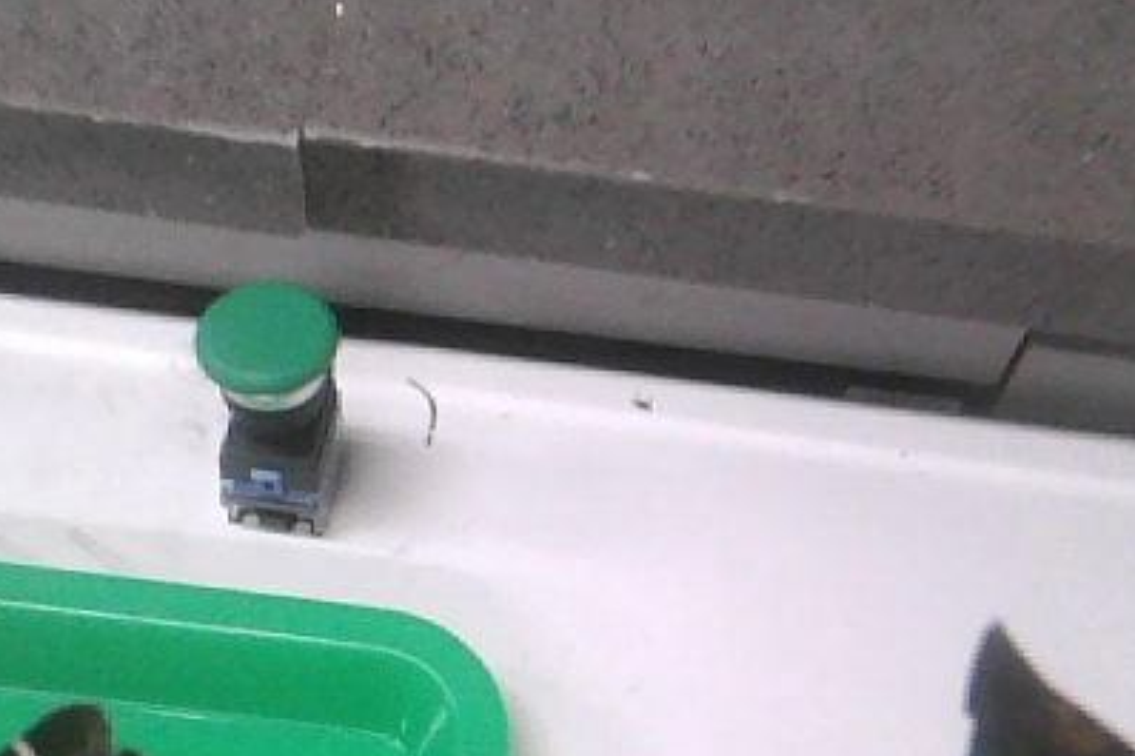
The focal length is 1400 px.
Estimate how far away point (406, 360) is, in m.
0.467
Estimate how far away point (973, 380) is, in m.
0.470
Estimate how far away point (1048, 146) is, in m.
0.412
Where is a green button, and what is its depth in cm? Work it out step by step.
Position in the image: (266, 338)
Edge pixels: (198, 339), (337, 339)
Span in pixels = 337 − 198 = 139 px
True span ≈ 3.7 cm
Depth = focal length × true span / span in pixels = 1400 × 3.7 / 139 = 37.3 cm
